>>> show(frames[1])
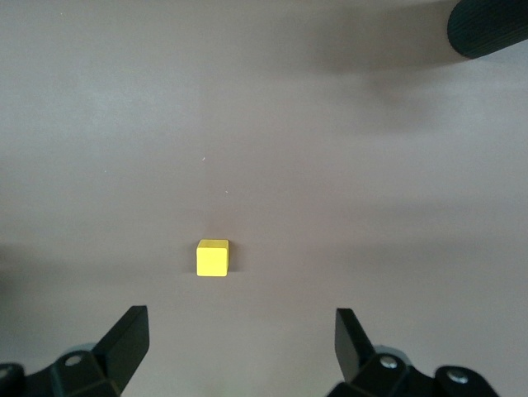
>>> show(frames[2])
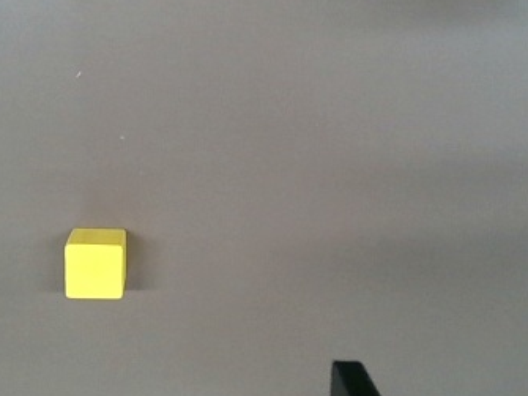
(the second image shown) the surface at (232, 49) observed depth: 530 millimeters
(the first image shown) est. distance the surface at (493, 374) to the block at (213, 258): 594 millimeters
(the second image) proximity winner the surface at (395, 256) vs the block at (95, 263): the block at (95, 263)
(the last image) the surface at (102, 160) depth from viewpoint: 544 millimeters
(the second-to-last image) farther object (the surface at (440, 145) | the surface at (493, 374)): the surface at (493, 374)
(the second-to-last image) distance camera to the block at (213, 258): 526 millimeters
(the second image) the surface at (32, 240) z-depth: 557 millimeters
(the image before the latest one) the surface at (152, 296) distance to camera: 592 millimeters
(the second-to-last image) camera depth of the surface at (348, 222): 564 millimeters
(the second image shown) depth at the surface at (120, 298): 581 millimeters
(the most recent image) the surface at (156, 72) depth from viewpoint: 528 millimeters
